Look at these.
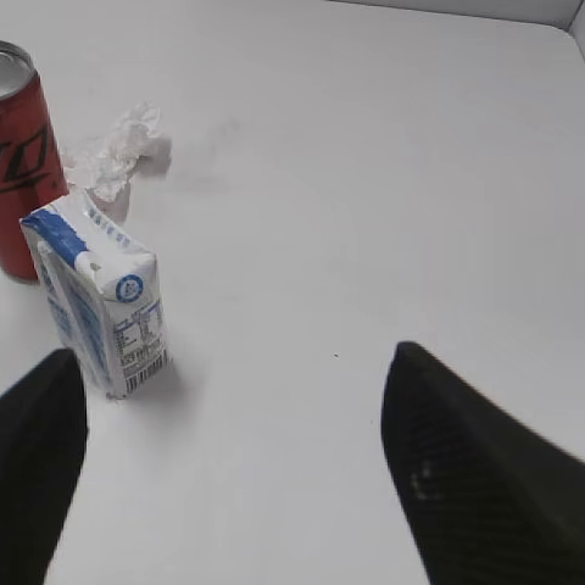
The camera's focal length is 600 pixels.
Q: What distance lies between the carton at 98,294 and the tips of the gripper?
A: 15.7 cm
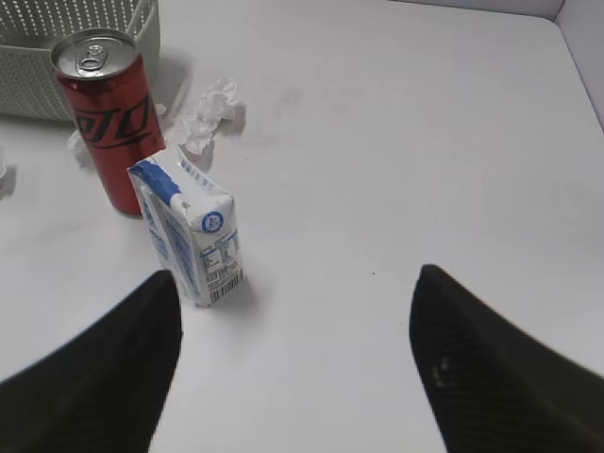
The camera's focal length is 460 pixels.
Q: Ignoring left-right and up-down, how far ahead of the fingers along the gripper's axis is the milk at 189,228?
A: 13.6 cm
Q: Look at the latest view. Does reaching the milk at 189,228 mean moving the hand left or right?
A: left
